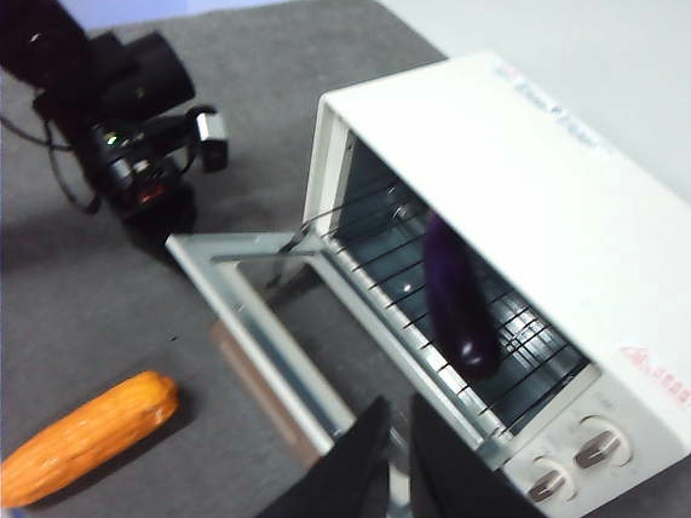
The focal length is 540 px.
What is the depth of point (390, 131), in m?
0.426
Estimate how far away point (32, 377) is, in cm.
44.5
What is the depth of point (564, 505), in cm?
42.0
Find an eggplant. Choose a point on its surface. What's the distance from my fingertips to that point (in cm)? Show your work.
Where the fingertips would meet: pixel (401, 412), depth ≈ 12.3 cm
Eggplant: pixel (464, 326), depth ≈ 45.6 cm
Forward = object depth − fingertip depth = 45.6 − 12.3 = 33.3 cm
Right of the fingertips ≈ 5.5 cm
Down from the fingertips ≈ 0.8 cm
Total distance = √(forward² + right² + down²) = √(33.3² + 5.5² + 0.8²) = 33.8 cm
